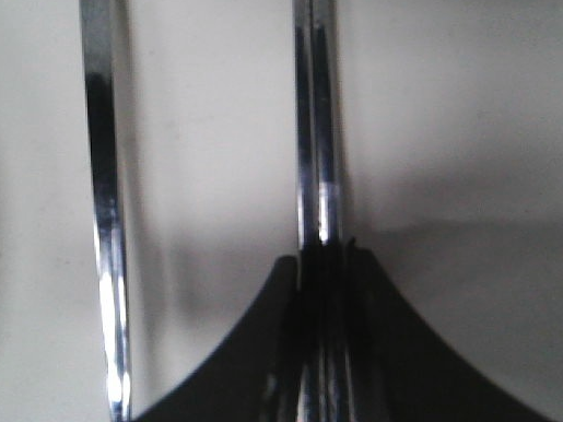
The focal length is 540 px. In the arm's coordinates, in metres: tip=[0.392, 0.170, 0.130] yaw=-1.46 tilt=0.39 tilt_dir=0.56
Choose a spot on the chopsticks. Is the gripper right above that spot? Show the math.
Chopsticks: pixel (314, 93)
Where the gripper would land: (335, 285)
Error right in the image ≈ -0.004 m
Error up in the image ≈ 0.045 m
Image right, in the arm's axes = (cos(yaw), sin(yaw)) = (cos(-1.46), sin(-1.46)) = (0.111, -0.994)
Image up, in the arm's axes = (-sin(yaw), cos(yaw)) = (0.994, 0.111)
Move = error right * image right + error up * image up = -0.004 * (0.111, -0.994) + 0.045 * (0.994, 0.111) = (0.044, 0.009) m
New position = tip + move = (0.392, 0.170) + (0.044, 0.009) = (0.436, 0.179) m
Distance to move = sqrt(0.044^2 + 0.009^2) = 0.045 m
Lined up (within 0.02 m)? 0.045 >= 0.02, so no
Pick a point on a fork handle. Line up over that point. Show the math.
Fork handle: pixel (102, 171)
Where the gripper would land: (335, 285)
Error right in the image ≈ -0.057 m
Error up in the image ≈ 0.028 m
Image right, in the arm's axes = (cos(yaw), sin(yaw)) = (cos(-1.46), sin(-1.46)) = (0.111, -0.994)
Image up, in the arm's axes = (-sin(yaw), cos(yaw)) = (0.994, 0.111)
Move = error right * image right + error up * image up = -0.057 * (0.111, -0.994) + 0.028 * (0.994, 0.111) = (0.022, 0.060) m
New position = tip + move = (0.392, 0.170) + (0.022, 0.060) = (0.414, 0.230) m
Distance to move = sqrt(0.022^2 + 0.060^2) = 0.064 m
Lined up to begin with (within 0.02 m)? 0.064 >= 0.02, so no
